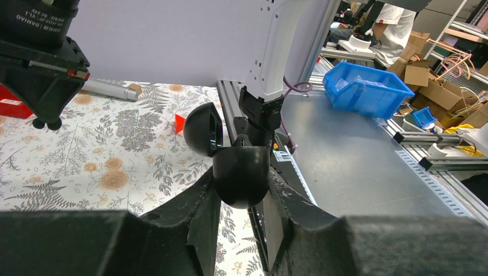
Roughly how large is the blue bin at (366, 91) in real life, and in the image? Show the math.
Real size: about 26.4 cm
Edges: (322, 81), (404, 99)
Size in pixels = sqrt((404 - 322)^2 + (99 - 81)^2) = 84 px
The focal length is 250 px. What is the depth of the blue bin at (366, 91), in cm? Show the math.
Distance from the camera = focal length * real size / size in pixels = 250 * 26.4 / 84 = 78.6 cm
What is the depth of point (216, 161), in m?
0.099
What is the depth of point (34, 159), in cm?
44.2
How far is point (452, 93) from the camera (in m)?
2.757
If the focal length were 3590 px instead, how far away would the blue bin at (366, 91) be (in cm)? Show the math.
Distance from the camera = focal length * real size / size in pixels = 3590 * 26.4 / 84 = 1128.3 cm
